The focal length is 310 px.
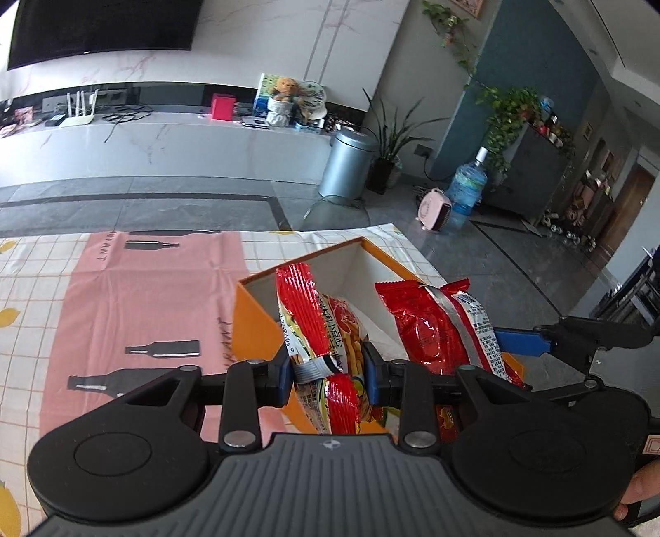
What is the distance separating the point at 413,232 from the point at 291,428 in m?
1.604

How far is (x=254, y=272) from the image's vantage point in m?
0.482

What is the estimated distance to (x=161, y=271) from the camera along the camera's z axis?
41.8 cm

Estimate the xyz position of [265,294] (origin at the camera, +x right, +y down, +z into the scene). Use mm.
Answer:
(-75, 22, 347)

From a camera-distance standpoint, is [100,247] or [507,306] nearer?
[100,247]

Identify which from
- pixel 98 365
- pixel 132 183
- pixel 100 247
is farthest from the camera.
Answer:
pixel 132 183

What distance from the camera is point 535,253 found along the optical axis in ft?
7.738

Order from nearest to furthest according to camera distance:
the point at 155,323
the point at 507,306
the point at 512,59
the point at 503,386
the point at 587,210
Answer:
the point at 503,386 < the point at 155,323 < the point at 507,306 < the point at 512,59 < the point at 587,210

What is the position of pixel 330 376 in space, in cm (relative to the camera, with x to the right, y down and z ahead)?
(0.0, 4.0, 11.9)

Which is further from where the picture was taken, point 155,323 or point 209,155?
point 209,155

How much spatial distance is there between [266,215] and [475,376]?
1429 millimetres

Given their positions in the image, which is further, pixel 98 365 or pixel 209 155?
pixel 209 155

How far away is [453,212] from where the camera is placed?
2.313m

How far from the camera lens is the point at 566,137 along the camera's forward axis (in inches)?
92.91

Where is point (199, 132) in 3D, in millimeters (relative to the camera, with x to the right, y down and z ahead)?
(-685, -743, 1370)

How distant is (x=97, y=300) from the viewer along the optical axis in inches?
13.31

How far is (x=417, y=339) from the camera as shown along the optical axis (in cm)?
17.5

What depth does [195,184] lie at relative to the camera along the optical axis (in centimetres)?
146.1

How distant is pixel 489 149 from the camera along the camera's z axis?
7.382 ft

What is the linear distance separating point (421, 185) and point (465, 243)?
80.0 centimetres

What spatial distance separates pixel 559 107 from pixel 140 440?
374.5 cm

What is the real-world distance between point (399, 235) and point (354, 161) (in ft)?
3.230

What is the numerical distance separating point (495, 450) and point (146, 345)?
381 millimetres
